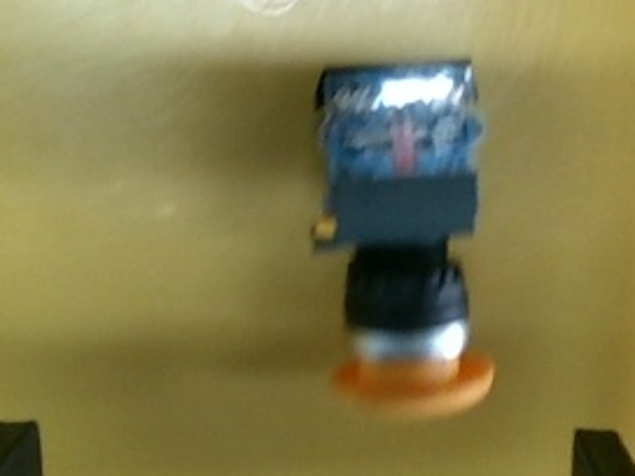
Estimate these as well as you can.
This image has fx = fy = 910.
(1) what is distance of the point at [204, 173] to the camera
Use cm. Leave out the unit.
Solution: 22.5
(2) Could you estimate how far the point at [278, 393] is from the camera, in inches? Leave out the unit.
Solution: 9.4
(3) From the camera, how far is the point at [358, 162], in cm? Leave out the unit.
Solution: 19.9
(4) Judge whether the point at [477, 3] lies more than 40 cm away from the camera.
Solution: nope
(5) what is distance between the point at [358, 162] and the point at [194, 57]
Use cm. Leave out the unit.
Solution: 5.1
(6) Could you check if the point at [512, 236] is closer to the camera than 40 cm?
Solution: yep
